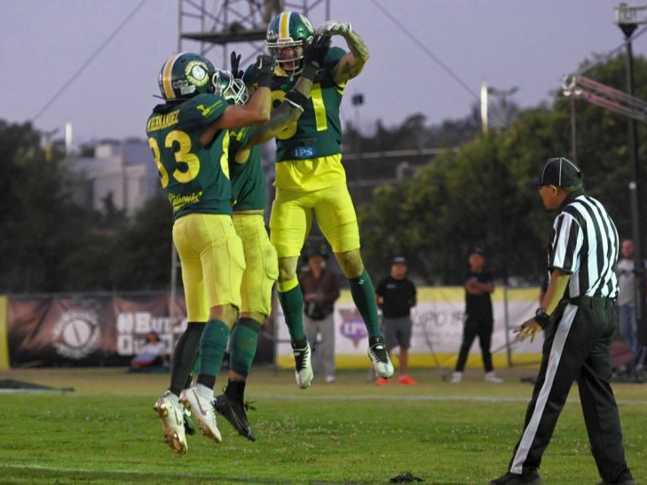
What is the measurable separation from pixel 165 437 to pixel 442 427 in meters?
5.46

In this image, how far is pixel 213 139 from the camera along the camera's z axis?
8899 millimetres

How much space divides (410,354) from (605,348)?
18.6 meters

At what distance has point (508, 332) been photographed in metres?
26.5

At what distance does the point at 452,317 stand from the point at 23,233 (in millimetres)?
27748

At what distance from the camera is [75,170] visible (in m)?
66.5

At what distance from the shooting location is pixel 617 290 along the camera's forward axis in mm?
8835

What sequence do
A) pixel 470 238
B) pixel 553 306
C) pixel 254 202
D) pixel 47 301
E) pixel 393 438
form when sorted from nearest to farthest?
pixel 553 306, pixel 254 202, pixel 393 438, pixel 47 301, pixel 470 238

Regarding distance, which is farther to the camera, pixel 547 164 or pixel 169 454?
pixel 169 454

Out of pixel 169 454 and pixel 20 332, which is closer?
pixel 169 454

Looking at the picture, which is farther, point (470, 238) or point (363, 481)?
point (470, 238)

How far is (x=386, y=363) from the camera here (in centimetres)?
1032

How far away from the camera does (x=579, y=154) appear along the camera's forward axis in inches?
1763

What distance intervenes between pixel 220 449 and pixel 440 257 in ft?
132

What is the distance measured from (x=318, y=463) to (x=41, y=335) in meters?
21.0

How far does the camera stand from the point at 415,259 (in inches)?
2048

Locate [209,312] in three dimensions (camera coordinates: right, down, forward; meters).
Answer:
(-0.85, 0.52, 8.95)

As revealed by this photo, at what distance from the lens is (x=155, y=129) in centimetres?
899

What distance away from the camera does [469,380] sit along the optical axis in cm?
2303

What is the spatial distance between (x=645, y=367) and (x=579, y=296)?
1462 cm

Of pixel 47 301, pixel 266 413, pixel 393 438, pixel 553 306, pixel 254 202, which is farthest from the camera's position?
pixel 47 301

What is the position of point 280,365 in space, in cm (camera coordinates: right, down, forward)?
(-100, 288, 2802)

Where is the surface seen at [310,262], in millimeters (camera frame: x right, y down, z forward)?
(-260, 398, 23405)
